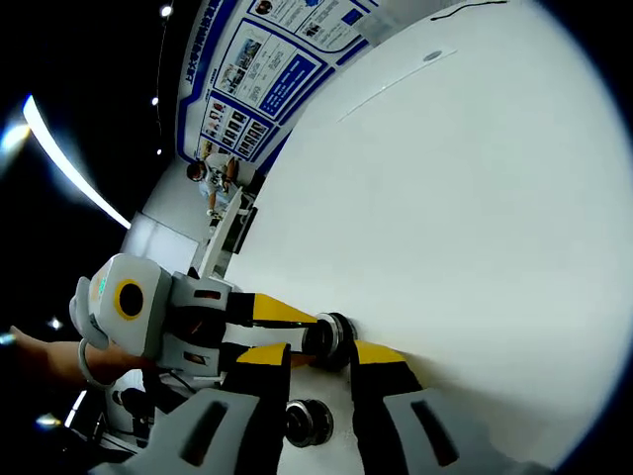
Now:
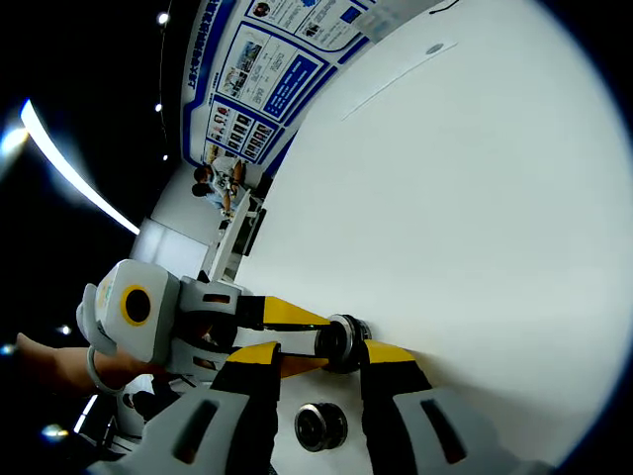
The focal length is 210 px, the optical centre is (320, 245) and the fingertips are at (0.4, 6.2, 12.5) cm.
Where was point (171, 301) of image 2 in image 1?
[163, 296]
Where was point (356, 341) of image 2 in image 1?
[345, 340]
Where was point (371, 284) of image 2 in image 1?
[359, 283]
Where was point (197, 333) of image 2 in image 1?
[187, 329]
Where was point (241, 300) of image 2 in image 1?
[232, 296]
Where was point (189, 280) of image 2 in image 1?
[181, 276]
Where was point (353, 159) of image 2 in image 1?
[346, 161]
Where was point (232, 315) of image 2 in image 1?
[223, 311]
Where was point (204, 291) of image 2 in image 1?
[195, 287]
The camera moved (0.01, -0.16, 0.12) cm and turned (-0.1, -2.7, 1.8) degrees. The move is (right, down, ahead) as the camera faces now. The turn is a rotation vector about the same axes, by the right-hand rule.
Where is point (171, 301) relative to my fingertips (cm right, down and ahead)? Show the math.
Match in image 1: (163, 296)
Lens distortion: too large to triangulate
Estimated depth ≈ 13.1 cm
Right of the camera ≈ -11.8 cm
Down from the camera ≈ 4.4 cm
Offset = (right, down, depth) − fingertips = (-11.8, 4.4, 13.1) − (0.4, 6.2, 12.5) = (-12.2, -1.8, 0.6) cm
Is that point where the fingertips would close? no
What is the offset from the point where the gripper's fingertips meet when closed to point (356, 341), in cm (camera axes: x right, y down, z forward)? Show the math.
Match in image 1: (345, 340)
Lens distortion: small
With the camera's turn undone = (345, 340) rotated by (0.1, 2.7, -1.8) degrees = (358, 339)
Disparity in x = 358 − 356 = 2 px, too small to triangulate
Estimated depth ≈ 12.0 cm
Right of the camera ≈ 2.3 cm
Down from the camera ≈ 6.0 cm
Offset = (right, down, depth) − fingertips = (2.3, 6.0, 12.0) − (0.4, 6.2, 12.5) = (1.9, -0.2, -0.5) cm
Is that point where the fingertips would close? yes
